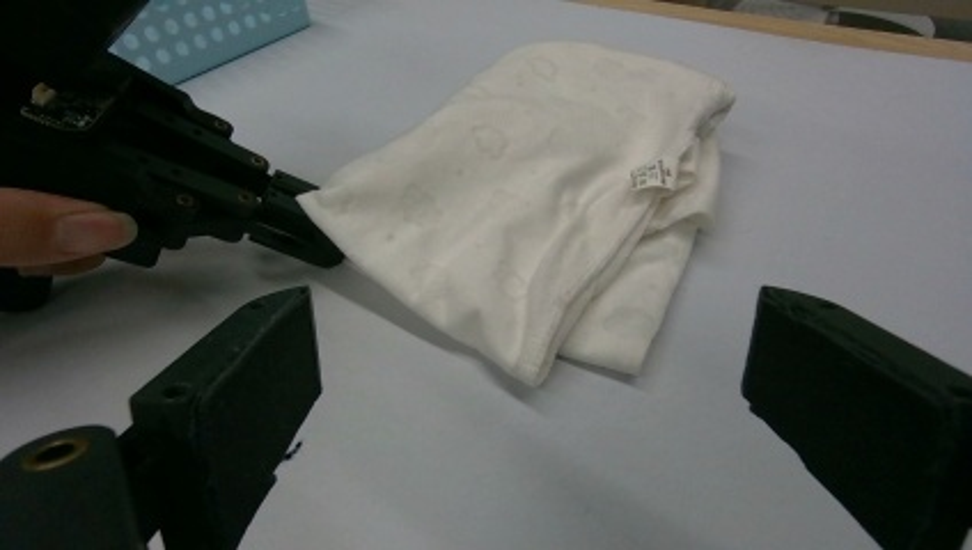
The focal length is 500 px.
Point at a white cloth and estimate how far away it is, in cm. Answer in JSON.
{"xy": [494, 218], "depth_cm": 19.6}
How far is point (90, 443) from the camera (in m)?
0.059
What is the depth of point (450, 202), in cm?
20.4
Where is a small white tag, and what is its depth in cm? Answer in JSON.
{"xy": [652, 177], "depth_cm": 20.4}
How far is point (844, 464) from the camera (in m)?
0.075
